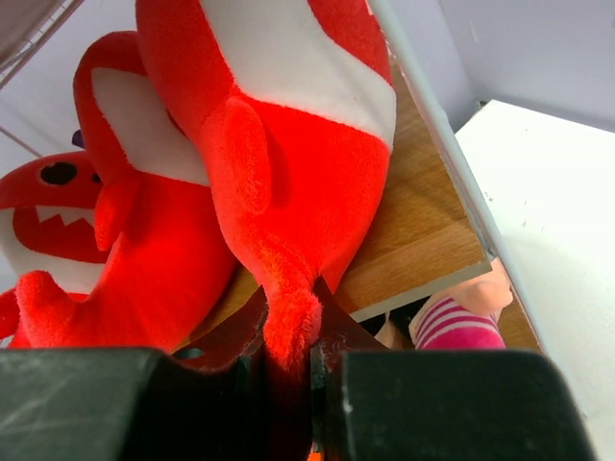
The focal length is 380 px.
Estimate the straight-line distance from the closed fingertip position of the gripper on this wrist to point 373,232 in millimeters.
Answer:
45

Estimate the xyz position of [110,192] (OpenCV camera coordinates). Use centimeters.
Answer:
(-9.1, -1.9, 17.3)

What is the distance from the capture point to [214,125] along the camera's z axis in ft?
0.425

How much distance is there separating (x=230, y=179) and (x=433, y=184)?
9.2cm

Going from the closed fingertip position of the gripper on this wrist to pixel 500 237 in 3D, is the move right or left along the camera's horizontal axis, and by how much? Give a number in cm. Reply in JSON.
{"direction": "right", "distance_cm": 7.4}

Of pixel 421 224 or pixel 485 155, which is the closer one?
pixel 421 224

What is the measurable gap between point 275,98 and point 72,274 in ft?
0.619

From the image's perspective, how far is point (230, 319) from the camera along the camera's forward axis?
97 mm

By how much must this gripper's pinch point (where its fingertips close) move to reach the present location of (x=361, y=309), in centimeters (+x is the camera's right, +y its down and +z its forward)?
(2.6, 1.1, 0.1)

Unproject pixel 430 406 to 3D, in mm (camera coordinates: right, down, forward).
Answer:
(10, 14, 31)

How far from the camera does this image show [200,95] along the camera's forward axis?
13.1cm

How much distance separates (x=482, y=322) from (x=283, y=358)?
22.1cm

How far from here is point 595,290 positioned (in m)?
0.332

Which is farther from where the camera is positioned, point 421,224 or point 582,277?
point 582,277

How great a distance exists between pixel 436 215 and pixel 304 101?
0.071 metres

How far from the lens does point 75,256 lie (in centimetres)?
23.6

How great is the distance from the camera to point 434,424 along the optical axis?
30mm

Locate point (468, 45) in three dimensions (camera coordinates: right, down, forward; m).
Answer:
(0.218, -0.257, 0.514)

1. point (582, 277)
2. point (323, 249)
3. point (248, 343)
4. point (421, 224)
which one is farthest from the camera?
point (582, 277)

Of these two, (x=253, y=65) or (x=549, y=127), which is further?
(x=549, y=127)

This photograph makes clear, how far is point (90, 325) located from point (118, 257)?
0.033 m

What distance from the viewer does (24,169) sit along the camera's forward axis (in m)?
0.257

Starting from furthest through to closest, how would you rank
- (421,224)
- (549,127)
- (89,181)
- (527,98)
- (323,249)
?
(527,98), (549,127), (89,181), (421,224), (323,249)

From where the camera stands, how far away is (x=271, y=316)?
8.9cm

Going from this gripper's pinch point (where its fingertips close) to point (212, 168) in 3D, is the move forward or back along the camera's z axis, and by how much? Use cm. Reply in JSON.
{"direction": "back", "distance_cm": 1.9}

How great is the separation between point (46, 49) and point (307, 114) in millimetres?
349

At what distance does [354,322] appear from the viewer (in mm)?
95
